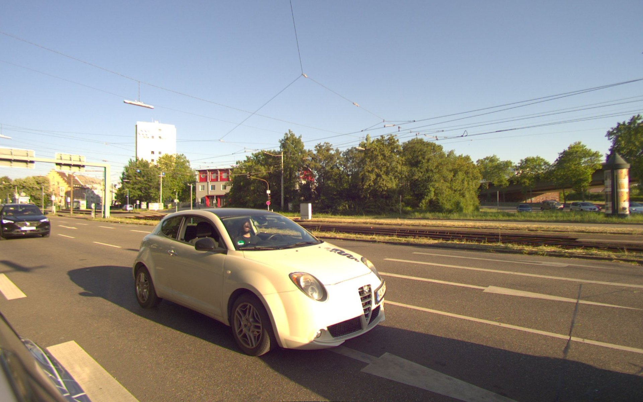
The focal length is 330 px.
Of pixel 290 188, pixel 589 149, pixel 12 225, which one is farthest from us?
pixel 589 149

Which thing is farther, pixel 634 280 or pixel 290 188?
pixel 290 188

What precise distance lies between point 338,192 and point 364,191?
18.2ft

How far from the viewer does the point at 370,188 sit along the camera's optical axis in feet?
155

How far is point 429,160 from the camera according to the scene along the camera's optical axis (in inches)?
1921

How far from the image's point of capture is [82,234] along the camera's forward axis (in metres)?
19.2

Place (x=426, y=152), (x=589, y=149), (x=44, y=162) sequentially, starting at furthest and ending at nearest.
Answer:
(x=589, y=149) > (x=426, y=152) > (x=44, y=162)

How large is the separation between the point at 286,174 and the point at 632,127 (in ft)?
197

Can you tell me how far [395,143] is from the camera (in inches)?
1807

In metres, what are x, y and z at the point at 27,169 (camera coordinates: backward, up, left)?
(-32.41, 2.92, 28.01)

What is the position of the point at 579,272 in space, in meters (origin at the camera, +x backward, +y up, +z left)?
(-7.08, -1.50, -5.58)

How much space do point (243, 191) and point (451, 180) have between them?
148ft

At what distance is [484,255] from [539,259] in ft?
4.41

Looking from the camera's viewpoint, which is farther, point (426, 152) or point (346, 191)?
point (346, 191)

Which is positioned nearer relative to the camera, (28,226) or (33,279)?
(33,279)

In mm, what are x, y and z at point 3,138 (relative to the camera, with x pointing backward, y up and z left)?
(-33343, 5961, 31265)

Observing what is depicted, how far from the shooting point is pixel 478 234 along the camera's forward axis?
57.5 ft

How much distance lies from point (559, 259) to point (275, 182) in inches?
2181

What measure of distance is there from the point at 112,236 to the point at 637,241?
2404cm

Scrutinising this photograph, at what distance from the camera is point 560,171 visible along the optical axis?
7334 centimetres

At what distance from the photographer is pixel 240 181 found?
76067 mm

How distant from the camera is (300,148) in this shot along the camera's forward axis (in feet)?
203

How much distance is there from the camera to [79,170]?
35.5 m
